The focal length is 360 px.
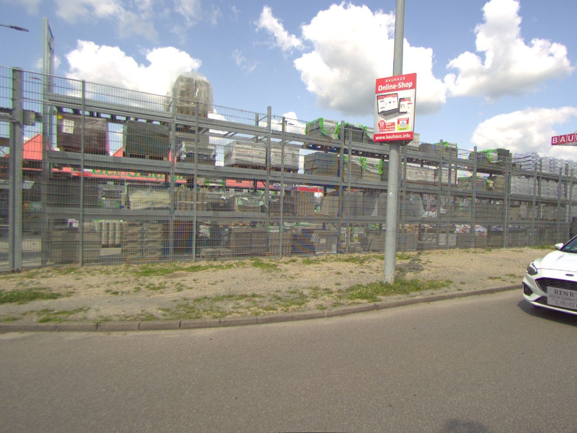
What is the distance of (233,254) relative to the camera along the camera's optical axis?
10398 mm

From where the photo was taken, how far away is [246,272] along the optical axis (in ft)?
26.1

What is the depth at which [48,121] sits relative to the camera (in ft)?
26.7

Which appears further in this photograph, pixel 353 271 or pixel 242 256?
pixel 242 256

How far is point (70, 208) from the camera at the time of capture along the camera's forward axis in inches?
347

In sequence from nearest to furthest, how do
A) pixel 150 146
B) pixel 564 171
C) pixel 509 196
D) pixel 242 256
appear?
pixel 150 146 < pixel 242 256 < pixel 509 196 < pixel 564 171

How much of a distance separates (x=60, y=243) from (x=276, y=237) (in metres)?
5.58

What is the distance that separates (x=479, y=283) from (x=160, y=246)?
7.63 metres

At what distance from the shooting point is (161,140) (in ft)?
31.7

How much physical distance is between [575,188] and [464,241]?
11268 millimetres

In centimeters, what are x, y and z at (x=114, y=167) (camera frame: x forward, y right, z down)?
(1022, -481, -130)

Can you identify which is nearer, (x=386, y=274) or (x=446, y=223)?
(x=386, y=274)

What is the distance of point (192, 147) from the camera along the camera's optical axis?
9.98m

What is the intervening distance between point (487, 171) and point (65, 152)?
18.1 metres

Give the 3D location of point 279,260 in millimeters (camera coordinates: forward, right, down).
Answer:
(9937, -239, 1176)

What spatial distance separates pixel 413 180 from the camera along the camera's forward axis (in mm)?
14204

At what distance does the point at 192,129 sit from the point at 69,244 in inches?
157

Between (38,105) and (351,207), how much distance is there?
885 cm

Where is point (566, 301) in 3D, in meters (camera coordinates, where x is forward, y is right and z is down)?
(5.12, 4.23, 1.24)

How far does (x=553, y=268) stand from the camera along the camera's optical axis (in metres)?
5.41

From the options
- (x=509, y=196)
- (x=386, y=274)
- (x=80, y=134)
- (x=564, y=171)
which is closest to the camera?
(x=386, y=274)

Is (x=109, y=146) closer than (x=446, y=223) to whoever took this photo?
Yes

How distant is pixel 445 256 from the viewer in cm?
1157
